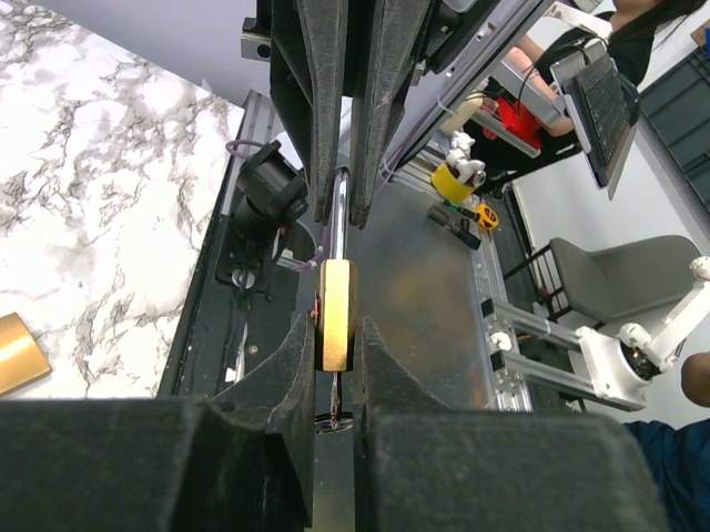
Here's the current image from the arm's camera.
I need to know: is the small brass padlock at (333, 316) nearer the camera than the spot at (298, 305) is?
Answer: Yes.
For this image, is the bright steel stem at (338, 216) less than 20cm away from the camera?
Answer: Yes.
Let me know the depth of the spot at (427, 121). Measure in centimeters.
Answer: About 79.2cm.
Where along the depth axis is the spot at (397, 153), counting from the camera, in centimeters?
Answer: About 85.9cm.
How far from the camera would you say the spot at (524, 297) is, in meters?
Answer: About 2.519m.
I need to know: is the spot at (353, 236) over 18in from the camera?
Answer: Yes.
